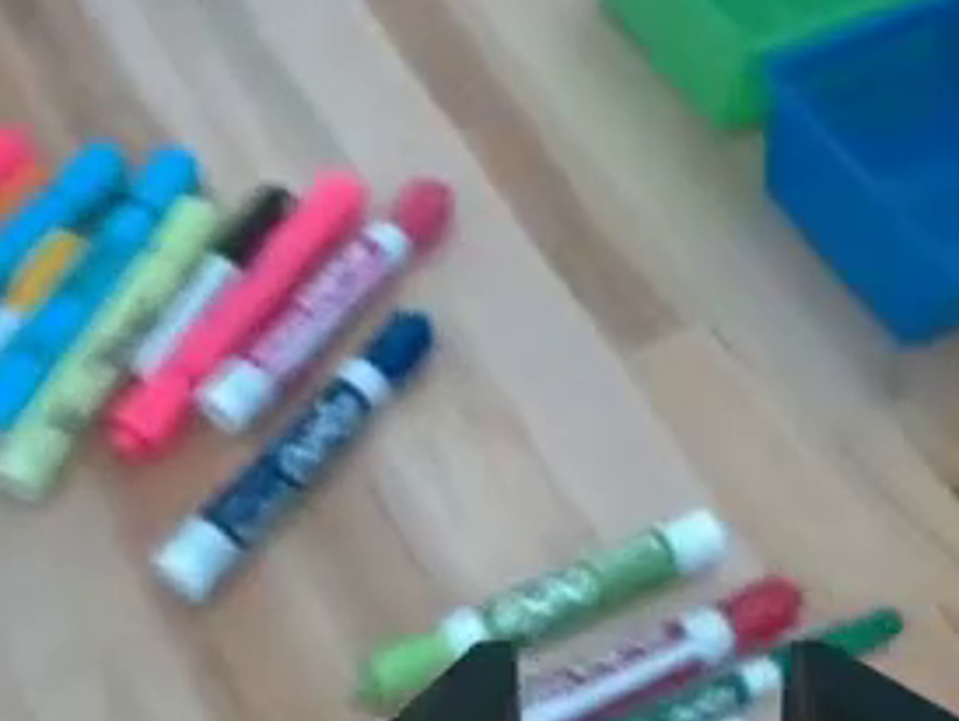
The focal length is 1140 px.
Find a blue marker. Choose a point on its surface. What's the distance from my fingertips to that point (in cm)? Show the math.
Where the fingertips would meet: at (654, 677), depth ≈ 10.9 cm
Blue marker: at (239, 516), depth ≈ 34.0 cm
Ahead = object depth - fingertip depth = 34.0 - 10.9 = 23.1 cm
Right of the fingertips ≈ -10.1 cm
Down from the fingertips ≈ -0.9 cm
Straight-line distance = sqrt(ahead^2 + right^2 + down^2) = sqrt(23.1^2 + (-10.1)^2 + (-0.9)^2) = 25.2 cm
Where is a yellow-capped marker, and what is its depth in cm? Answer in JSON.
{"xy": [61, 411], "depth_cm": 34.9}
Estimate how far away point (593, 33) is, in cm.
47.5
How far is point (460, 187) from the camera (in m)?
0.430
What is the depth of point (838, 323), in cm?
42.2
